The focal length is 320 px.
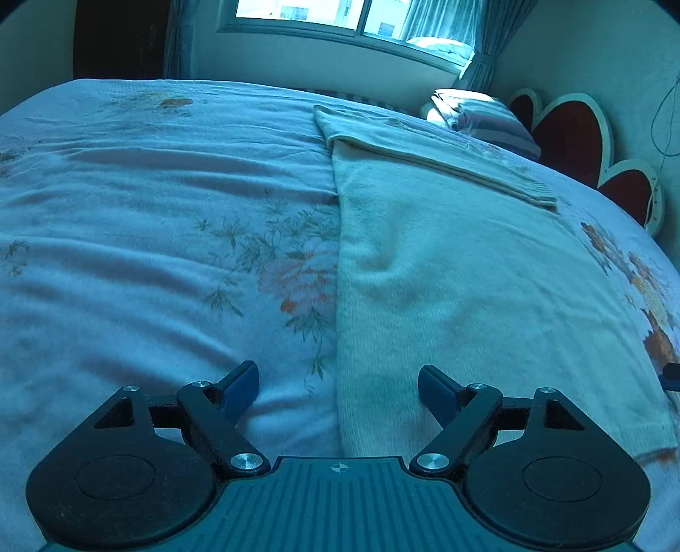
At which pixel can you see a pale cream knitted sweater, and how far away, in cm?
(459, 272), 26.2 cm

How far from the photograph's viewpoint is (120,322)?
151 millimetres

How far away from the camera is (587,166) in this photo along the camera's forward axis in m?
1.08

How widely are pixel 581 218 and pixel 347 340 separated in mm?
609

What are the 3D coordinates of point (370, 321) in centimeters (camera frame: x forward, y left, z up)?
(20.1, -2.0, -1.7)

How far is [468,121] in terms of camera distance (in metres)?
1.27

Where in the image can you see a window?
[340, 17]

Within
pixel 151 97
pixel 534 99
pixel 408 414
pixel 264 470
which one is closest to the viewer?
pixel 264 470

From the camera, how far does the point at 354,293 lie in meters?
0.21

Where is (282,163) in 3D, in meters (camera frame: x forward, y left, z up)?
(0.316, 0.061, 0.140)

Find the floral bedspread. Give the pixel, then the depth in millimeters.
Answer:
[140,220], 216 millimeters

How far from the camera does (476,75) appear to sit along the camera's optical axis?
5.028 ft

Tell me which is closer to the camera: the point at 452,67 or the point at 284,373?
the point at 284,373

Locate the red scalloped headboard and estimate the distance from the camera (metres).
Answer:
(570,140), 1.181 metres

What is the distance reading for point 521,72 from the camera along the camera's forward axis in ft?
4.83

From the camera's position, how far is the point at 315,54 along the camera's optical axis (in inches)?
60.24

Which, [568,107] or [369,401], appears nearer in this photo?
[369,401]

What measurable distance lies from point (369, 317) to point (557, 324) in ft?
0.64

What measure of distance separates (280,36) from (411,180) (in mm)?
1835

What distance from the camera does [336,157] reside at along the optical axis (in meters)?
0.35

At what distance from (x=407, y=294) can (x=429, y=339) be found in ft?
0.13
